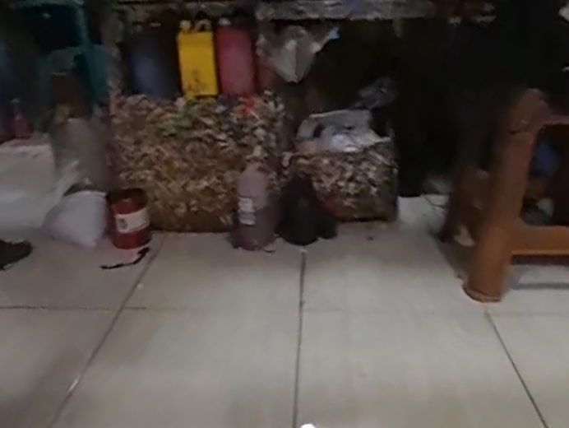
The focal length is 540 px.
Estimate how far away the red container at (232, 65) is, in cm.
139.1
